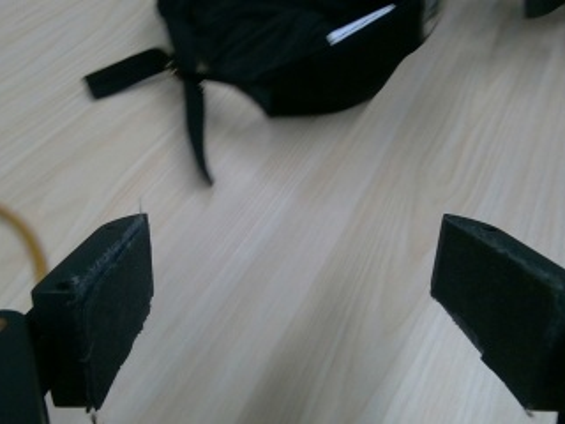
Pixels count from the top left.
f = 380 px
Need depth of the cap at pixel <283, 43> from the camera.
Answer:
roughly 281 mm
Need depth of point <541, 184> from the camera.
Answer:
roughly 224 mm
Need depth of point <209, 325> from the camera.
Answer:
roughly 170 mm
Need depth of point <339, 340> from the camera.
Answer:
roughly 170 mm
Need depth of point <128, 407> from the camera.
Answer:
roughly 150 mm
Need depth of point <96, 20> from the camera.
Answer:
roughly 303 mm
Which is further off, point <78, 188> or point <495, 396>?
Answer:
point <78, 188>
